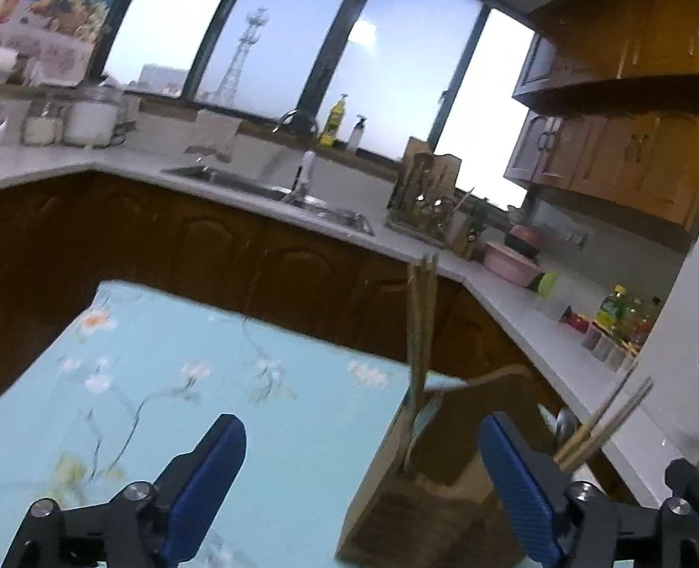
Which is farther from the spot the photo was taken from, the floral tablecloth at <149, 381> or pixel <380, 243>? Pixel <380, 243>
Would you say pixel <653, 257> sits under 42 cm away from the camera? No
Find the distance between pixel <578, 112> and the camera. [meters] 1.227 m
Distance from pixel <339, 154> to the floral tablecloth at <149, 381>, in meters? 1.482 m
